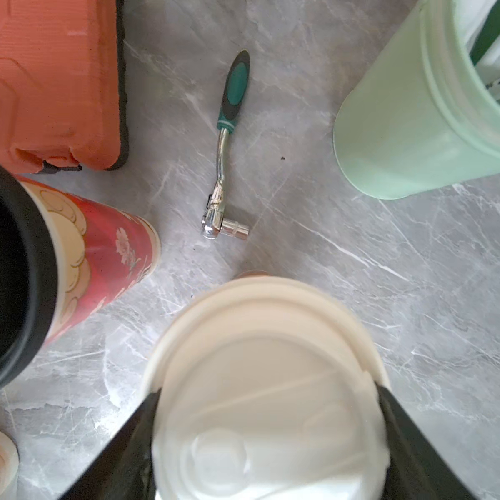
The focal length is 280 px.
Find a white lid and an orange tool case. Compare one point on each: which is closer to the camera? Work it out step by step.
White lid: at (269, 424), depth ≈ 8.0 cm
Orange tool case: at (19, 65), depth ≈ 19.7 cm
Compare the depths: 8.0 < 19.7
Closer: white lid
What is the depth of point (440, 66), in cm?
11.8
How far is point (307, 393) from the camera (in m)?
0.081
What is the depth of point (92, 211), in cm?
15.0
